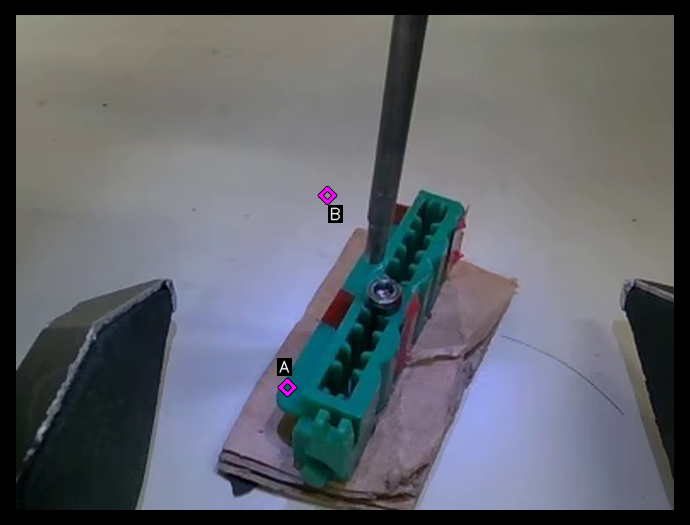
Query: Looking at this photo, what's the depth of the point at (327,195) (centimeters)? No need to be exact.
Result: 13cm.
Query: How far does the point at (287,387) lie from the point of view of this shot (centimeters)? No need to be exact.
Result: 9cm.
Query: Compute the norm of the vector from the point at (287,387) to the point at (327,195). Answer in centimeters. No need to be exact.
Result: 6cm.
